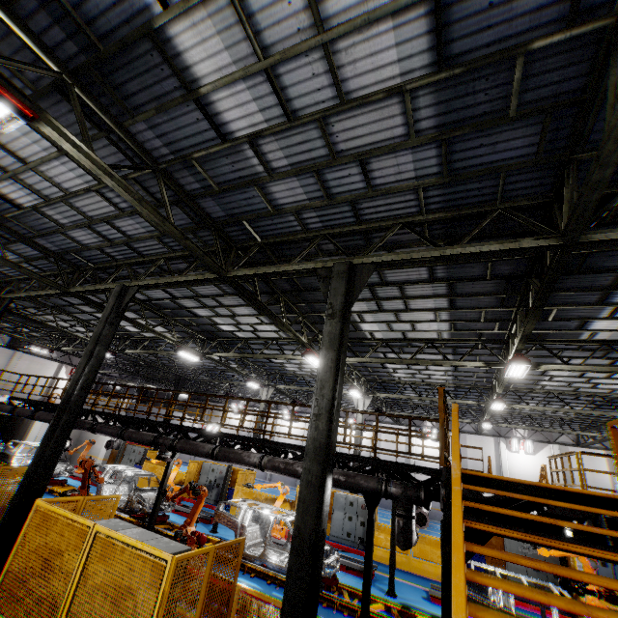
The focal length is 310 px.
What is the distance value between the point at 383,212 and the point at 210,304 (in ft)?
30.2

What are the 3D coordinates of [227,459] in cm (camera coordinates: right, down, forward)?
(-281, 516, 1062)

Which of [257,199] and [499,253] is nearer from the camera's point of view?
[499,253]

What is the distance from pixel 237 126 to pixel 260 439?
9660mm

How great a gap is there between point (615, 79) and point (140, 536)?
385 inches

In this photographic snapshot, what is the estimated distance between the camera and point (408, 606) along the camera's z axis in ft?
31.1

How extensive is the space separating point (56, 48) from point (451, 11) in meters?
5.88

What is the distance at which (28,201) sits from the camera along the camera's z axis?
28.8 ft

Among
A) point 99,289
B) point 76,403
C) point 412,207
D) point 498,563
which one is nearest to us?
point 412,207

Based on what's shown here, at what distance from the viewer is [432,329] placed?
1231cm

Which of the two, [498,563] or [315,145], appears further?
[498,563]

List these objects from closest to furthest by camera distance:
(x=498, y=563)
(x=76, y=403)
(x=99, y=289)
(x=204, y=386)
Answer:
(x=76, y=403)
(x=99, y=289)
(x=498, y=563)
(x=204, y=386)

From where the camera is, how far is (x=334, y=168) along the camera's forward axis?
6117mm

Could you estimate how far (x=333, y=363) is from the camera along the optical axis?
592 centimetres

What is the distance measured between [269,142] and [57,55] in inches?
140

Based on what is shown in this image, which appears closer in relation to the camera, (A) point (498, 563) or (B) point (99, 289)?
(B) point (99, 289)

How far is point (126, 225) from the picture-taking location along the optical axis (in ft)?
29.9

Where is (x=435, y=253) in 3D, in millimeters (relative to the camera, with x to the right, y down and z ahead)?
(2580, -1128, 6277)

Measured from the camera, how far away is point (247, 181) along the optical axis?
674cm

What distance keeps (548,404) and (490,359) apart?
376 inches

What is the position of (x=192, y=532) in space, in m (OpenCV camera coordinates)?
(-3.64, 7.00, 9.67)

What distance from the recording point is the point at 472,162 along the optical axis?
18.1 feet

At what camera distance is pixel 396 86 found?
4555 mm
